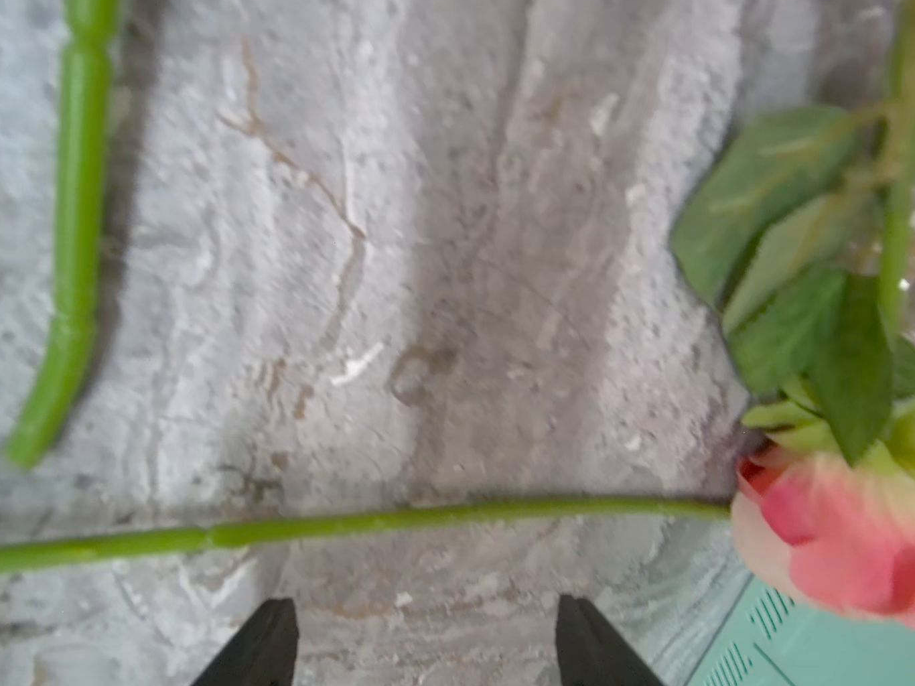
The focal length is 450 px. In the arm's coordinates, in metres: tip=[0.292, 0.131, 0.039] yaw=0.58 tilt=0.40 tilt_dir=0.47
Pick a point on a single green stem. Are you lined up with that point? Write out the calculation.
Single green stem: at (299, 529)
Where the gripper would land: (388, 514)
Offset right in the picture: about -0.022 m
Offset up in the picture: about 0.004 m
Picture right, in the arm's axes = (cos(yaw), sin(yaw)) = (cos(0.58), sin(0.58)) = (0.836, 0.548)
Picture up, in the arm's axes = (-sin(yaw), cos(yaw)) = (-0.548, 0.836)
Move = offset right * picture right + offset up * picture up = -0.022 * (0.836, 0.548) + 0.004 * (-0.548, 0.836) = (-0.021, -0.009) m
Target = tip + move = (0.292, 0.131) + (-0.021, -0.009) = (0.271, 0.122) m
Distance to move = sqrt((-0.021)^2 + (-0.009)^2) = 0.023 m
Lined up (within 0.02 m)? 0.023 >= 0.02, so no
